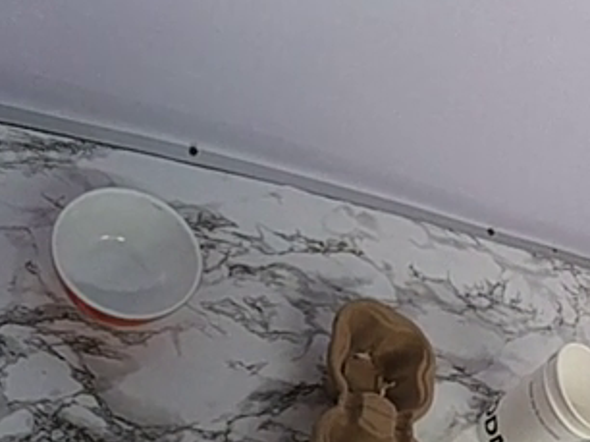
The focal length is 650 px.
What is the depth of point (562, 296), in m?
0.828
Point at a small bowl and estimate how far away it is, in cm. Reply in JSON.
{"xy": [128, 257], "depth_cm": 50.9}
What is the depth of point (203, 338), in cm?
53.3
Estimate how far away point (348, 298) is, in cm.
63.5
